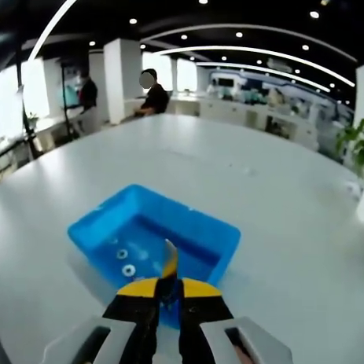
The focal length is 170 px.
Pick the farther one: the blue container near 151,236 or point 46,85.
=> Point 46,85.
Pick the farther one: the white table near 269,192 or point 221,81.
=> Point 221,81.
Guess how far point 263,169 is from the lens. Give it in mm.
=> Approximately 432 millimeters.
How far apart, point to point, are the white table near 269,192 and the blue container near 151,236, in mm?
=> Approximately 268 millimeters.
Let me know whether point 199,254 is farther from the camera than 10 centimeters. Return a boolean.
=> True
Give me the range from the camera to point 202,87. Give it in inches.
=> Approximately 218.6 inches.
